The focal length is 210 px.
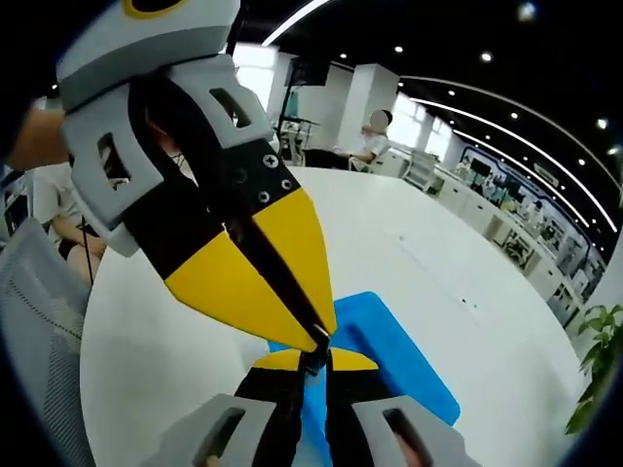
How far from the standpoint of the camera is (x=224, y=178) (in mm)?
55

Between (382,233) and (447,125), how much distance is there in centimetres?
618.6

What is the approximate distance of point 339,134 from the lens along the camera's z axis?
349.1 centimetres

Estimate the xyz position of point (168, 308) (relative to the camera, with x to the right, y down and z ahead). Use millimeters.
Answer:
(-168, 71, 188)

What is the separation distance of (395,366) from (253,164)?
0.700 feet

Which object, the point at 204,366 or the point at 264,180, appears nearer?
the point at 264,180

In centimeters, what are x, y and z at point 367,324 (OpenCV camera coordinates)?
(5.9, 8.6, 21.2)

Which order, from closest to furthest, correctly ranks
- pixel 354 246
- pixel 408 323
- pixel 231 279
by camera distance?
pixel 231 279, pixel 408 323, pixel 354 246

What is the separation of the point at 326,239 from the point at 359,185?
1.317 feet

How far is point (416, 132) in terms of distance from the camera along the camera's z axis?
4139 millimetres

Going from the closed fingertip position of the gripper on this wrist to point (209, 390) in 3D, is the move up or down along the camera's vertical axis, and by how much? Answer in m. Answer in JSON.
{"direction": "down", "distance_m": 0.068}

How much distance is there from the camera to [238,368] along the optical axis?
16.3 centimetres

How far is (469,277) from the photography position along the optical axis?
1.240 ft

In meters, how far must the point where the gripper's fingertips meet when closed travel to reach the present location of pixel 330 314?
0.074

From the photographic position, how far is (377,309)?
7.98 inches

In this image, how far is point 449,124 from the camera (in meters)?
4.089

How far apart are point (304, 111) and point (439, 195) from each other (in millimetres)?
2919

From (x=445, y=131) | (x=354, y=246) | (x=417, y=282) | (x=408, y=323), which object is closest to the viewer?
(x=408, y=323)

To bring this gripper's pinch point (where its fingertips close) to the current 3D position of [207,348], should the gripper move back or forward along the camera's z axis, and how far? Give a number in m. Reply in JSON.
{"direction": "forward", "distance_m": 0.044}

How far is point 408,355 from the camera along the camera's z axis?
0.540 ft

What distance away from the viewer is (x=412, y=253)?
400 mm

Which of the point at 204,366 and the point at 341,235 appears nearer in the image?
the point at 204,366

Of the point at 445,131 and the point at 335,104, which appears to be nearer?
the point at 335,104

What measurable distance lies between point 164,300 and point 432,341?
35.2 centimetres

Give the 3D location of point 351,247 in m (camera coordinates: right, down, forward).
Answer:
(0.068, 0.000, 0.367)

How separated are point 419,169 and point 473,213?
90.8cm

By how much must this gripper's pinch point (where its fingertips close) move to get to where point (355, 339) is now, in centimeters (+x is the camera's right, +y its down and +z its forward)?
(4.3, 4.3, 8.9)
